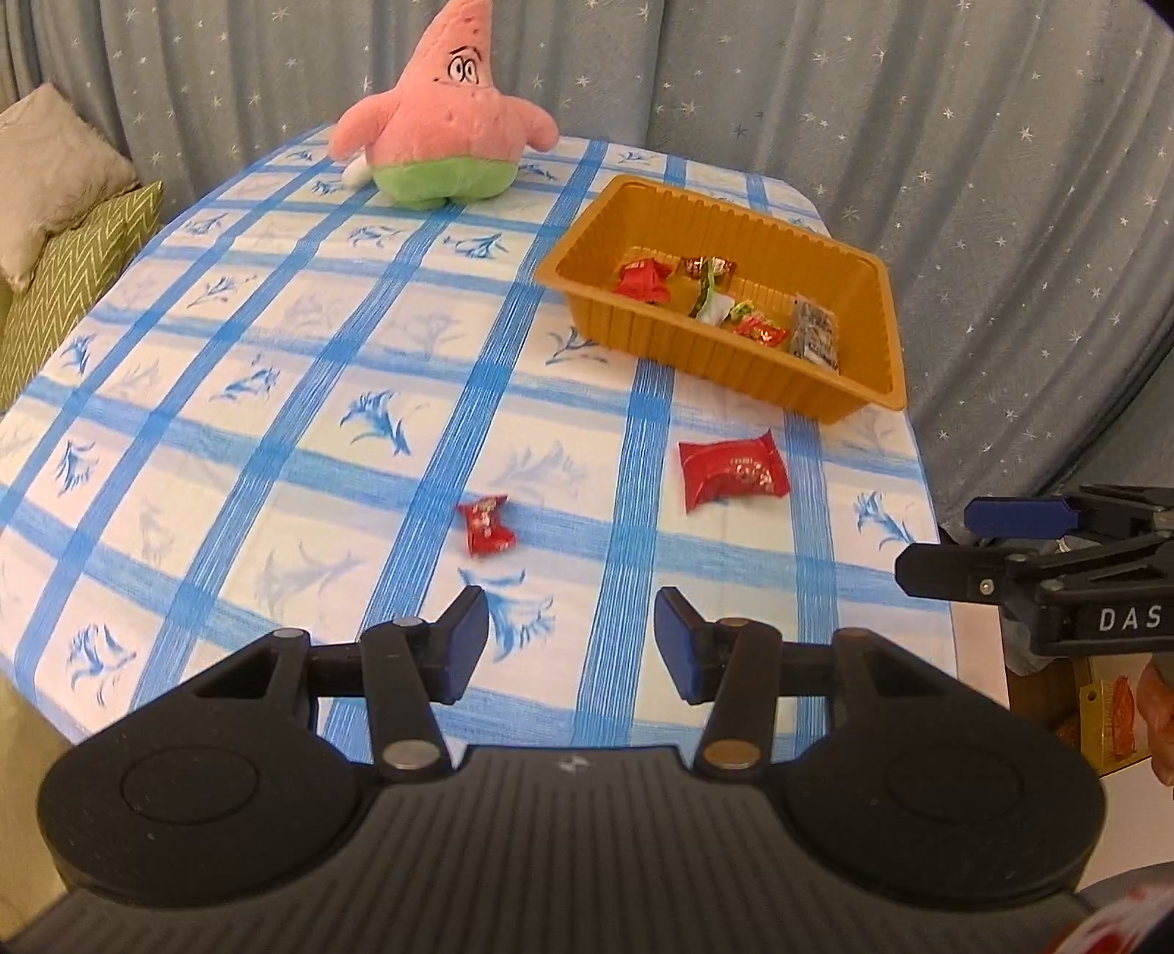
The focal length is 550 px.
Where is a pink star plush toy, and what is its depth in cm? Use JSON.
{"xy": [442, 137], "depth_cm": 44.9}
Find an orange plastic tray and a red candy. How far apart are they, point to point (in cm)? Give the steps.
Orange plastic tray: pixel (637, 216), depth ≈ 49.0 cm
Red candy: pixel (731, 468), depth ≈ 31.9 cm
Offset in the image plane ≈ 24.4 cm
Depth offset = 49.0 − 31.9 = 17.1 cm
Straight-line distance = √(offset in the image plane² + depth offset²) = √(24.4² + 17.1²) = 29.8 cm
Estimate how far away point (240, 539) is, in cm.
28.5
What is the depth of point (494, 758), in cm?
5.9
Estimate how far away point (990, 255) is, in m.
0.72
